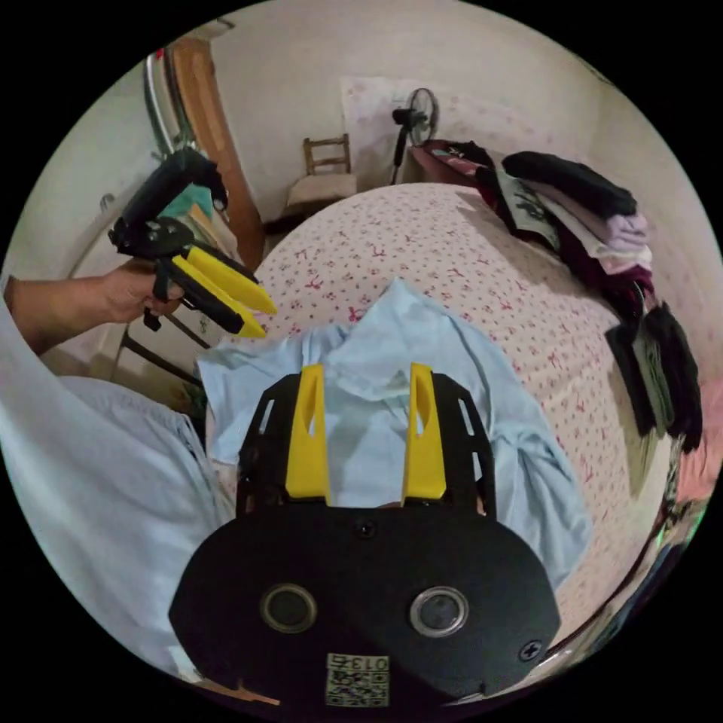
1. Need depth of the spot at 332,254 from the camera. Measure in centimetres. Format: JSON
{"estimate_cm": 36.0}
2. From the camera's point of view, is the spot at 373,426 or the spot at 531,320 farther away? Format: JSON
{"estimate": "spot at 531,320"}
3. I'd like the distance from the camera to the spot at 514,467. Measure in centimetres. Format: JSON
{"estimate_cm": 20.6}
4. The spot at 514,467 and the spot at 332,254: distance? Measure in centimetres. Format: JSON
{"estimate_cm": 44.6}
5. Depth comparison between the spot at 275,195 and the spot at 301,204: which is farther? Format: JSON
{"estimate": "spot at 275,195"}
6. Estimate the distance between the camera and the spot at 257,227. Measure in centimetres. Format: JSON
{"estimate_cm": 142.3}
